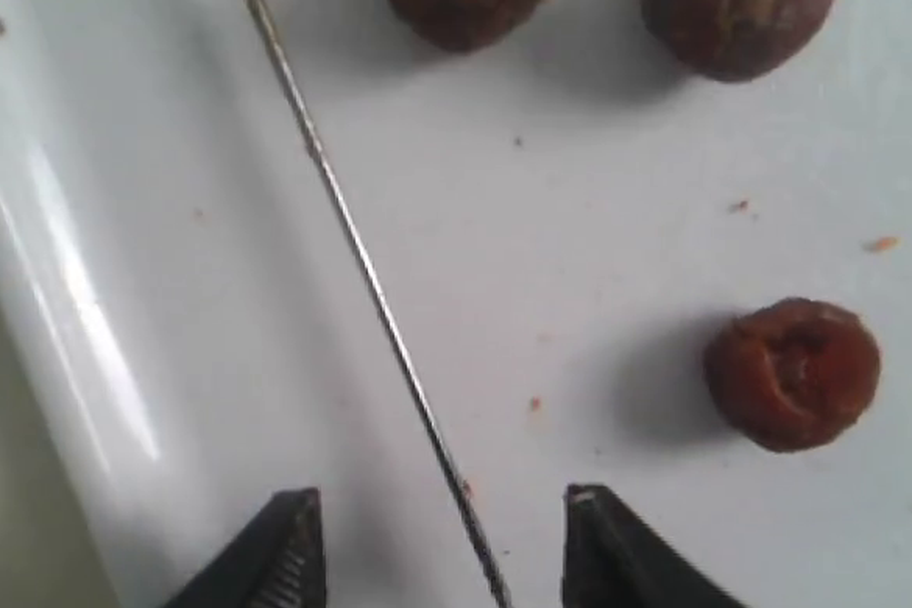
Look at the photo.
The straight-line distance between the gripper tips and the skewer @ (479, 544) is 31 millimeters.
